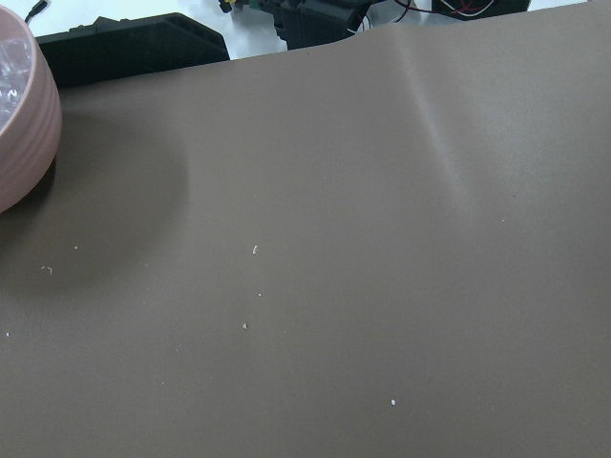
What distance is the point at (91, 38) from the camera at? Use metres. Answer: Looks like 0.397m.
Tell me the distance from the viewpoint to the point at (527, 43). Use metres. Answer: Depth: 0.406m.
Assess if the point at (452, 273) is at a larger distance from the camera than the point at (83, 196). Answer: no
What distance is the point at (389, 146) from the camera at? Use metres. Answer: Looks like 0.373m.
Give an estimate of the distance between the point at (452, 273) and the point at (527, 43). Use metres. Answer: I'd say 0.240m.
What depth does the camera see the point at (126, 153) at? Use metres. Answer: Its depth is about 0.395m.
